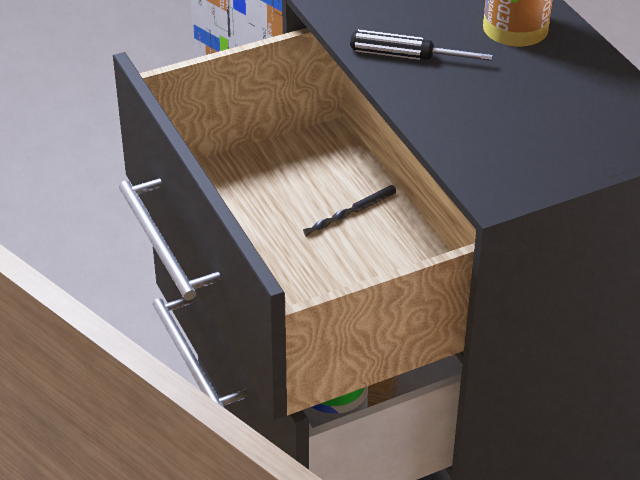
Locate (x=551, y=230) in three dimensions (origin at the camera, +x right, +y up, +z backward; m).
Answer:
(0.185, 0.008, -1.179)

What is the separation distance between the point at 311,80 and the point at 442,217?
0.206 meters

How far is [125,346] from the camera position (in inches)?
43.02

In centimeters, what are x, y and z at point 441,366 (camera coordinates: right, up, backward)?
(11.9, -12.4, -144.7)

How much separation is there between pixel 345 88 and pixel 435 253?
217 mm

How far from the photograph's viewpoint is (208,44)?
10.627ft

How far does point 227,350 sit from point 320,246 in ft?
0.417

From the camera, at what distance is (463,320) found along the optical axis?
1229 millimetres

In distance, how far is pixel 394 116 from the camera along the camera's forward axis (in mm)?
1243

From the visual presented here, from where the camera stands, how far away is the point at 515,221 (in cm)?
115.2

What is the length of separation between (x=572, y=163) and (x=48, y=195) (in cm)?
210.1

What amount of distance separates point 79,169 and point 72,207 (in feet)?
0.411

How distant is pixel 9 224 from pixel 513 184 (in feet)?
6.767

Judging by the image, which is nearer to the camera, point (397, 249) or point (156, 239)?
point (156, 239)

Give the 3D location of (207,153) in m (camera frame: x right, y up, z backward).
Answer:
(-0.110, 0.084, -1.438)

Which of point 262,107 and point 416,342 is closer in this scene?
point 416,342

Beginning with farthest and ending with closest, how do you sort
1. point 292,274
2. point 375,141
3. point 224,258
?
point 375,141 → point 292,274 → point 224,258

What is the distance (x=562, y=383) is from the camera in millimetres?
1327

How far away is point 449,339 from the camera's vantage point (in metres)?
1.236

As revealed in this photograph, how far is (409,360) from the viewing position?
1.230 metres

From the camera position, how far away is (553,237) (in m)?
1.186

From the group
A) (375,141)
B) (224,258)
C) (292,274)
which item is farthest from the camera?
(375,141)

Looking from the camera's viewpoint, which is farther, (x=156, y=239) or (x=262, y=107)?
(x=262, y=107)
